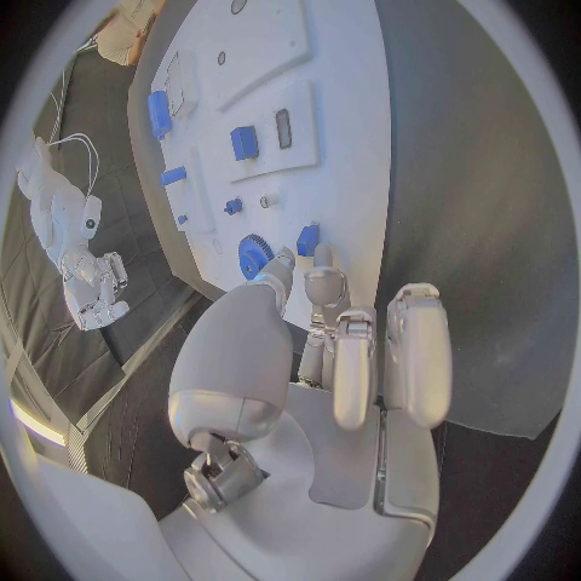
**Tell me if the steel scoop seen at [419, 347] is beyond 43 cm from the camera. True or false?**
Not in frame.

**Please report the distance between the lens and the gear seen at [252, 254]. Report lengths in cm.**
19.0 cm.

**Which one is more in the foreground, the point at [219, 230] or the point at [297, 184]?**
The point at [297, 184].

